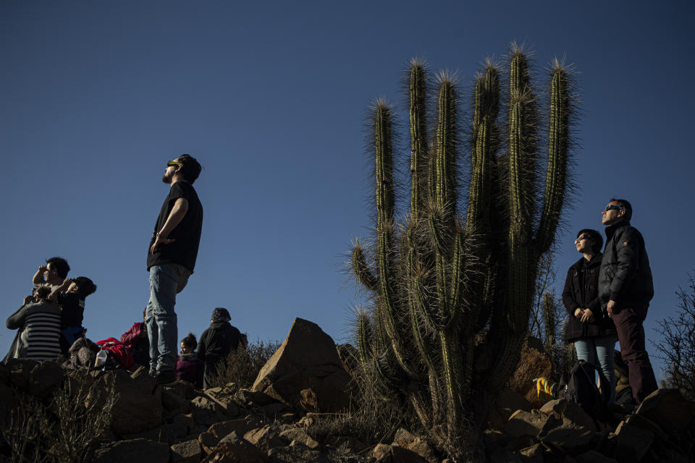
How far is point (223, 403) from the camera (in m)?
4.926
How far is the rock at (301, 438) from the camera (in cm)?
410.2
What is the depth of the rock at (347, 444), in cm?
429.7
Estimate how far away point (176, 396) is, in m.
4.551
